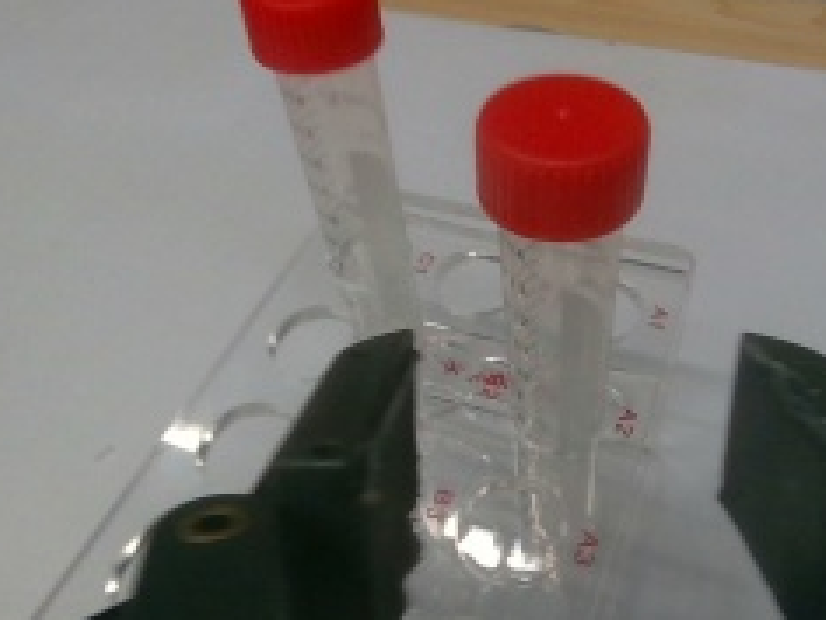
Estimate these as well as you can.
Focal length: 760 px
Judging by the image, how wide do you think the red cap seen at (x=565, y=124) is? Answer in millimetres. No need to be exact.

19

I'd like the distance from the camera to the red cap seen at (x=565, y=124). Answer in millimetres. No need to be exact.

87

